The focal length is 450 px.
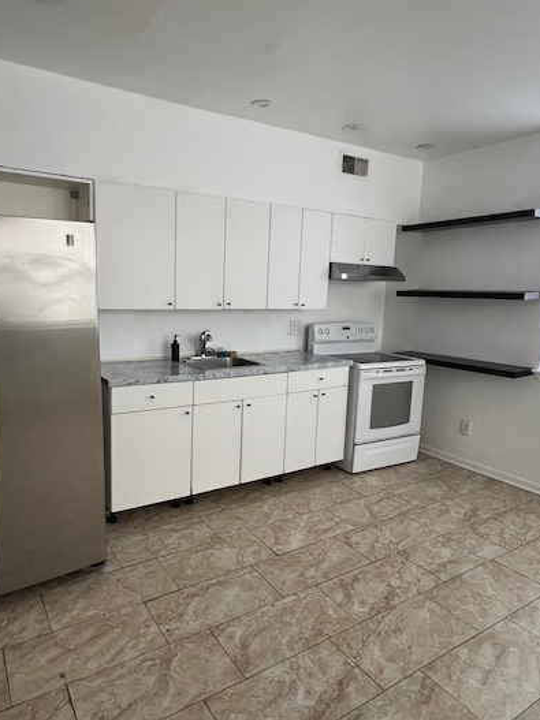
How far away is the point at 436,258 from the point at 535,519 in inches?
91.6

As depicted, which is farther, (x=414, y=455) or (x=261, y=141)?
(x=414, y=455)

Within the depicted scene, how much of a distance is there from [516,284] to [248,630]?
3.32 metres

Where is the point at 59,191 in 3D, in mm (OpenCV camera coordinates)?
(-1371, -1083, 2751)

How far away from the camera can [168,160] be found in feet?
10.0

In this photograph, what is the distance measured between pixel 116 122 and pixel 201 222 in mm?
816

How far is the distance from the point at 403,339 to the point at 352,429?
1.30 m

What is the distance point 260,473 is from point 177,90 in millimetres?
2671

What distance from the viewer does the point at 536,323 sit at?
12.3ft

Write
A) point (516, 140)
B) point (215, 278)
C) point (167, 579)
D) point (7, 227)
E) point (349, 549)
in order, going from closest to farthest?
point (7, 227) → point (167, 579) → point (349, 549) → point (215, 278) → point (516, 140)

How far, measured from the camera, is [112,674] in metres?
1.71

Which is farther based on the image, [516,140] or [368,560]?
[516,140]

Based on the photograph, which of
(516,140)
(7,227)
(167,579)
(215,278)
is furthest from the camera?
(516,140)

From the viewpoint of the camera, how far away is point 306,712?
1663 mm

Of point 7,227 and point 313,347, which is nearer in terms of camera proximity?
point 7,227

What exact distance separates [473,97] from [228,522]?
10.4ft

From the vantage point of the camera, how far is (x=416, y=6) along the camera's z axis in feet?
6.64

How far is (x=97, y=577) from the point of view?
7.55 feet

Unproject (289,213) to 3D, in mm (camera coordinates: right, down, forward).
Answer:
(121, -1150, 3569)

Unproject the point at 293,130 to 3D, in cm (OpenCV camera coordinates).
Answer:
(16, -183, 363)

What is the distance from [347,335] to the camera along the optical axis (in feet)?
14.2

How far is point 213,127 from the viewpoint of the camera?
127 inches

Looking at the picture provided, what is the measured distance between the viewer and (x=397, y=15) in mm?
2088
